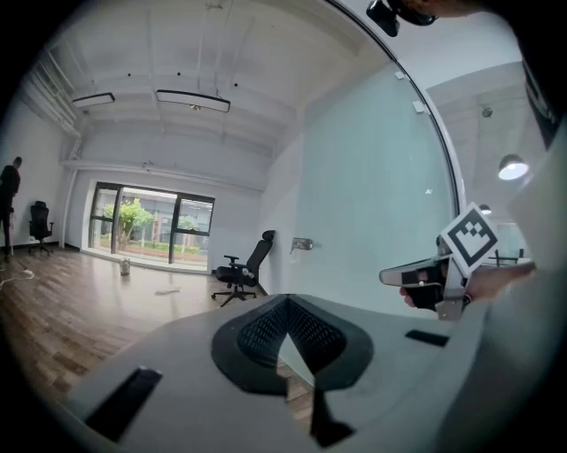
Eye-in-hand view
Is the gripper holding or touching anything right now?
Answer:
Nothing visible between the fingers
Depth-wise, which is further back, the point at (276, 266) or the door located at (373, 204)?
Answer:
point at (276, 266)
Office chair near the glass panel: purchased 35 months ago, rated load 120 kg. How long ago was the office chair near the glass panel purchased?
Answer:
35 months ago
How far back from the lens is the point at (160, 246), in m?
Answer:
2.53
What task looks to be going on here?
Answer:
It looks like someone is moving handheld grippers near a glass door, possibly to open or close it, but the exact task isn't clear.
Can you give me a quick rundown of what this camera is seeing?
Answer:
It's a fisheye view of a mostly empty room with a wood-look floor, white walls, a wide window and a couple of black office chairs. A frosted glass panel is on the right, with a hand near a device carrying a black-and-white square marker. A person in dark clothes stands at the far left, and the gripper's dark ridged fingers are at the bottom.
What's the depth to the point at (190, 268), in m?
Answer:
2.63
